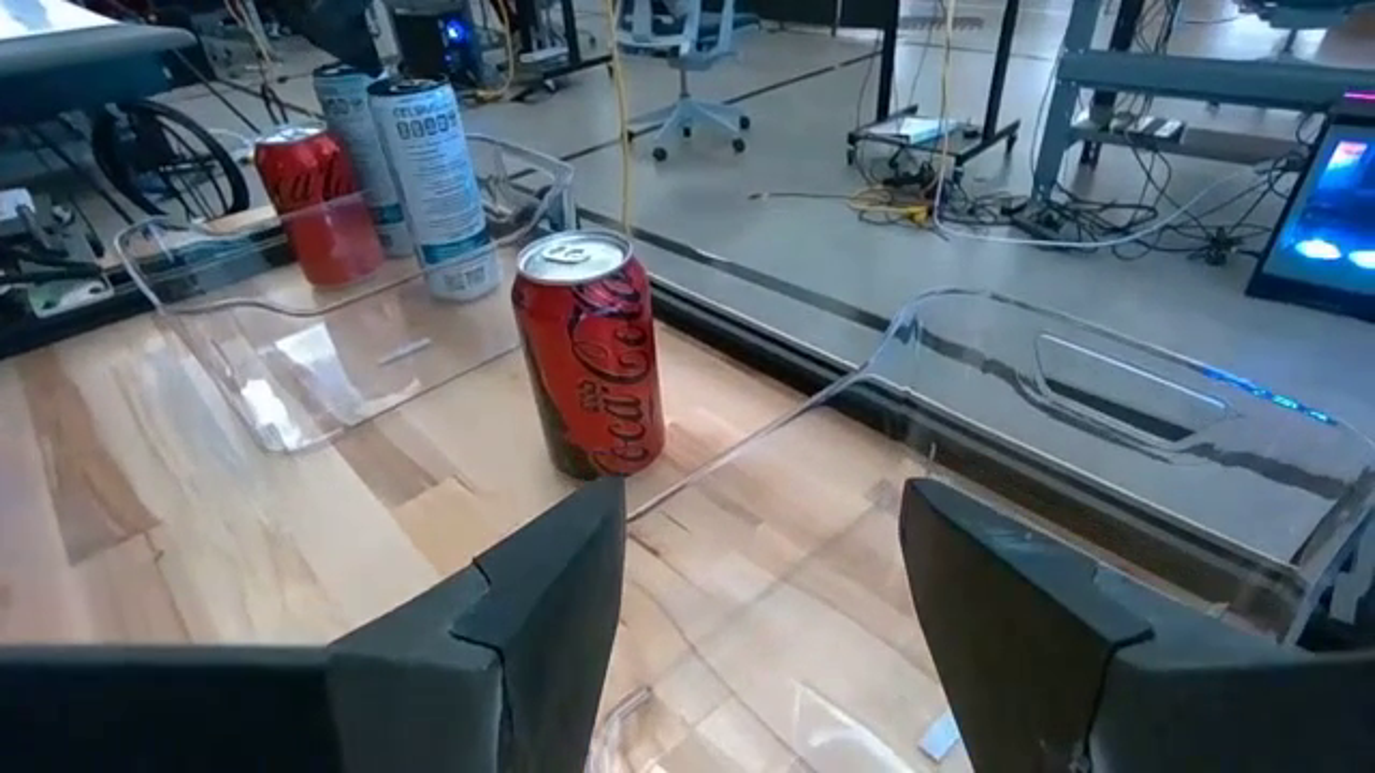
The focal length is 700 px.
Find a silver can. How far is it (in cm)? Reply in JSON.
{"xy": [413, 106], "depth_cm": 45.9}
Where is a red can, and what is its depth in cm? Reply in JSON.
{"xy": [581, 293], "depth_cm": 30.9}
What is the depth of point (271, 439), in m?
0.425
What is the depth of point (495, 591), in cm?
6.9
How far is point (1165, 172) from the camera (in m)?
2.626
